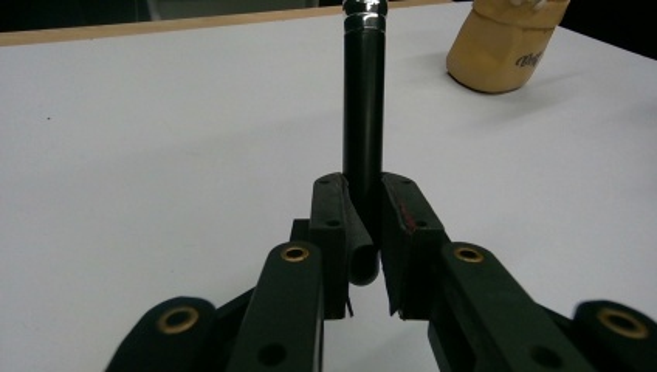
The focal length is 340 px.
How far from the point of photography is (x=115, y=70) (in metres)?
0.279

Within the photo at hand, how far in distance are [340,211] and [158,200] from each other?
0.141 meters

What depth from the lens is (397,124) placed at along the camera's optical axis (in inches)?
10.19

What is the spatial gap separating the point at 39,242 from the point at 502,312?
190 mm

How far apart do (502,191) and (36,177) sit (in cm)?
27.2

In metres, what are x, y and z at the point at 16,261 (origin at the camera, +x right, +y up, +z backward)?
(-0.136, -0.032, -0.145)

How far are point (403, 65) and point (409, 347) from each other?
28.2 cm

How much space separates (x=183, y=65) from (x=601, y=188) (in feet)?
1.111

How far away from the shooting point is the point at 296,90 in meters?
0.283

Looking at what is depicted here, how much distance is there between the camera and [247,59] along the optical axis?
12.50 inches

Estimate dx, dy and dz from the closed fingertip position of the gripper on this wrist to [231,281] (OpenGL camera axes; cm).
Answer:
(-5.3, -3.5, -3.6)

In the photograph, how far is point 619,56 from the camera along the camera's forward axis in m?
0.424

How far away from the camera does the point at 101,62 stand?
286mm

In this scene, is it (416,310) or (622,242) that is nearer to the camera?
(416,310)

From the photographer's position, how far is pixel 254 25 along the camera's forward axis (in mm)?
388

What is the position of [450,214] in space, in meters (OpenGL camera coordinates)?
(0.070, -0.016, -0.194)

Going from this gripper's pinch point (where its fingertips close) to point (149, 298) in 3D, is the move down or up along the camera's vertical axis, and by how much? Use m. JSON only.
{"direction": "down", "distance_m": 0.039}

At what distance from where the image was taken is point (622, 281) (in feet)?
0.564

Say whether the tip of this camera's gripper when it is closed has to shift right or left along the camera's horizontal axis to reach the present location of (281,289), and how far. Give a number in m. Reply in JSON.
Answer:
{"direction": "left", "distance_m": 0.018}

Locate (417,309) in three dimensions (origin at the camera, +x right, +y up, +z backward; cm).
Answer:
(1.9, -2.6, -7.0)

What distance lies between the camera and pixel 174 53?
0.313 m

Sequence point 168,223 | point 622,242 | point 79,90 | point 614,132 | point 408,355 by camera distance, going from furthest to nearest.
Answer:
point 614,132 > point 79,90 > point 622,242 > point 168,223 > point 408,355

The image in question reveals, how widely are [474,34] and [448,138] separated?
0.111 metres

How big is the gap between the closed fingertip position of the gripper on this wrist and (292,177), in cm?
9.6

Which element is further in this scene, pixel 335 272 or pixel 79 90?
pixel 79 90

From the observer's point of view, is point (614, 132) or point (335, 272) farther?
point (614, 132)

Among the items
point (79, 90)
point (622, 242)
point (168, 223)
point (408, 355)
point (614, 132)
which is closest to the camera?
point (408, 355)
